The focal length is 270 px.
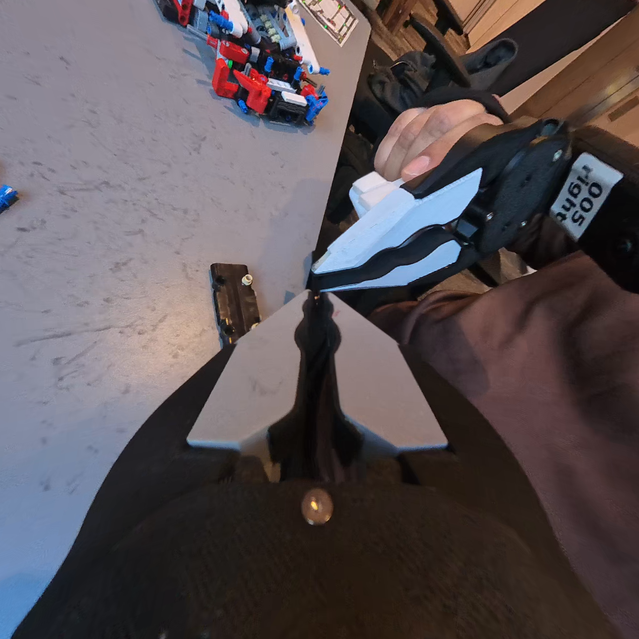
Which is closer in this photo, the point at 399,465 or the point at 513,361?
the point at 399,465

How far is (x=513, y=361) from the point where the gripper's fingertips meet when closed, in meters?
0.162

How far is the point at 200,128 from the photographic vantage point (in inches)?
8.06

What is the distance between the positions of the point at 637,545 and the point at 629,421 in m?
0.061

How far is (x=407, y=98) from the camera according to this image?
0.919m

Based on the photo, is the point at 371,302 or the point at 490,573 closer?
the point at 490,573

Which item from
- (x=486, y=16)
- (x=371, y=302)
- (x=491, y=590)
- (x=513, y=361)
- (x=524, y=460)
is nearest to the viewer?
(x=491, y=590)

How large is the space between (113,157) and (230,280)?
10.0 cm

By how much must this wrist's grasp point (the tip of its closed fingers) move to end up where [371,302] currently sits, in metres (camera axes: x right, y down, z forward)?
(0.067, -0.007, 0.192)

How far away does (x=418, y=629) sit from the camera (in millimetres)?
37

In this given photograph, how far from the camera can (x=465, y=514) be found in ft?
0.160

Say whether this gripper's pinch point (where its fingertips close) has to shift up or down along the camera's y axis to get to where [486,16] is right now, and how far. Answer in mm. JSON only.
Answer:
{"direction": "up", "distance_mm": 5273}

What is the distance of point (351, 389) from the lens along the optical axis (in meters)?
0.078

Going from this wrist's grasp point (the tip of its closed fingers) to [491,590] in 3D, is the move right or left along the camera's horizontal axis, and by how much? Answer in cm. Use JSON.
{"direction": "right", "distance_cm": 2.6}

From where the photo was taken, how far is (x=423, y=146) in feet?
0.540

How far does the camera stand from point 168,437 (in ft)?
0.215

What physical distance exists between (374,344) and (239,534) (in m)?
0.065

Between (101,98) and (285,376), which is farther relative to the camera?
(101,98)

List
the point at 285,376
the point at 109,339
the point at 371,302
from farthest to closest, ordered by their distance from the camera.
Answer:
the point at 371,302
the point at 109,339
the point at 285,376

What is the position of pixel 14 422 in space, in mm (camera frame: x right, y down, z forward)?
(-119, 40, 104)

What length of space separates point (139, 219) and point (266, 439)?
0.514ft

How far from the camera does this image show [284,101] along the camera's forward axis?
23.5cm

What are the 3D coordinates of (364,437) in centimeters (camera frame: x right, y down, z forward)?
(1.1, 2.9, 6.7)

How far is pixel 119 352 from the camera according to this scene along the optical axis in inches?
5.12

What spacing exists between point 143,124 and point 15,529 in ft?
0.730

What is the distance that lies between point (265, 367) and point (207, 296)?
0.097m

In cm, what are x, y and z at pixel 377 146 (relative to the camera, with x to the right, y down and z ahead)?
(22.3, -66.3, 102.8)
